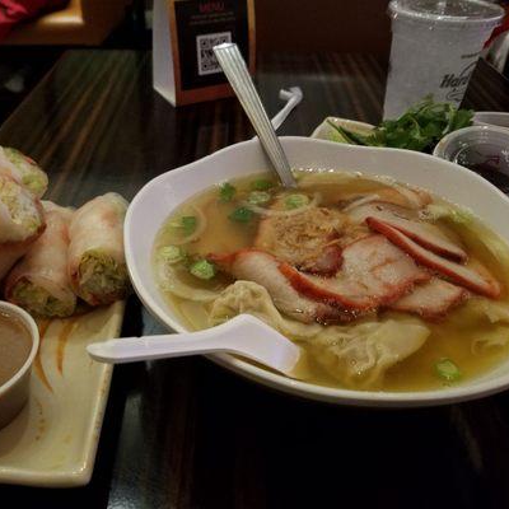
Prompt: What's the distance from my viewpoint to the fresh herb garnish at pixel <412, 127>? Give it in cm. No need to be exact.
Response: 64 centimeters or so.

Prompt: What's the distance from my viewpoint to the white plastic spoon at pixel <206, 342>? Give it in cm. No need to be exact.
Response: 39 centimeters or so.

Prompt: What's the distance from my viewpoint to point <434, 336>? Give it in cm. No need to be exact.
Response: 45 centimeters or so.

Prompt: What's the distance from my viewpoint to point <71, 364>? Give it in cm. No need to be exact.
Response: 46 centimeters or so.

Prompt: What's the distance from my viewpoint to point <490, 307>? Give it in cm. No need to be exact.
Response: 46 centimeters or so.

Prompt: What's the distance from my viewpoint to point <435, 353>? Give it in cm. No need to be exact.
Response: 44 centimeters or so.

